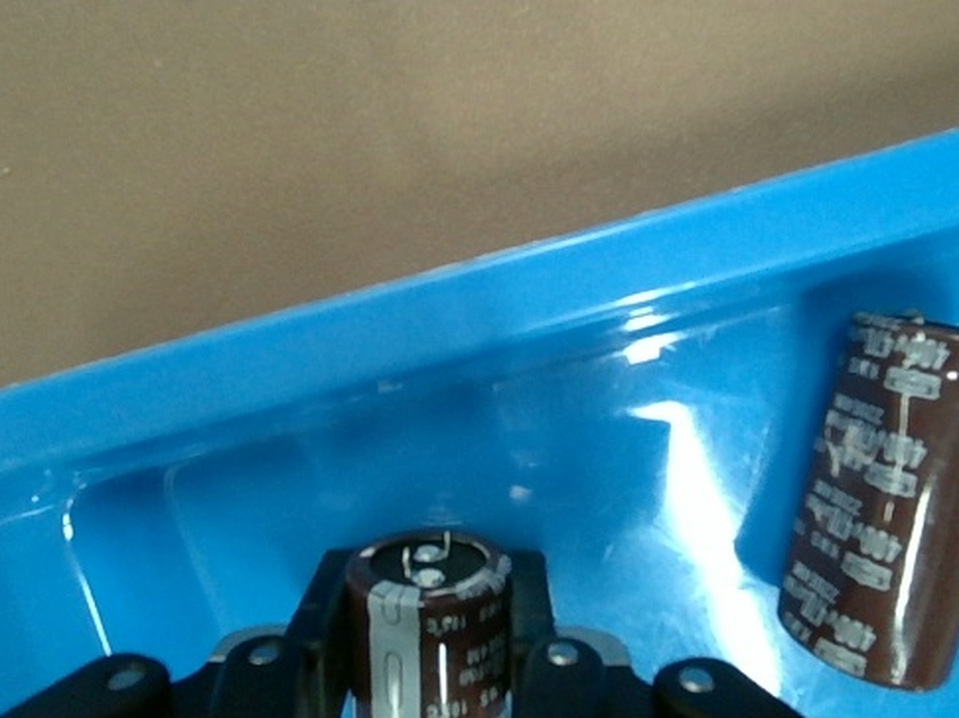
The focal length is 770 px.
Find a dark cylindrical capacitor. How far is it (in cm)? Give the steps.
Position in the image: (918, 438)
Edge pixels: (852, 673), (950, 328)
Apparent size = √((950 - 852)² + (673 - 328)²) = 359 px
Real size ≈ 6.1 cm
Depth = focal length · real size / apparent size = 770 · 6.1 / 359 = 13.1 cm
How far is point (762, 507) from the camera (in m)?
0.15
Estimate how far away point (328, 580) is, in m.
0.15
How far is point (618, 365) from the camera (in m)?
0.15
